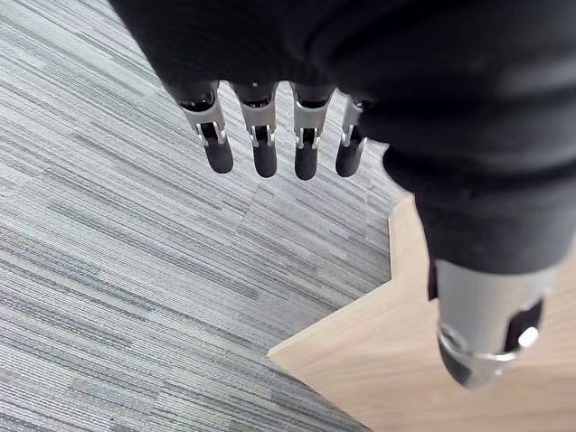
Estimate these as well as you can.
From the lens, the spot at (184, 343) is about 0.598 m away.
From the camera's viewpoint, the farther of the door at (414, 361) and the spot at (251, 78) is the door at (414, 361).
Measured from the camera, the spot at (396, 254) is 1.028 m away.
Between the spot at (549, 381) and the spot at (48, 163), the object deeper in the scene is the spot at (48, 163).
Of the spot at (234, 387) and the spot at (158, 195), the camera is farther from the spot at (158, 195).
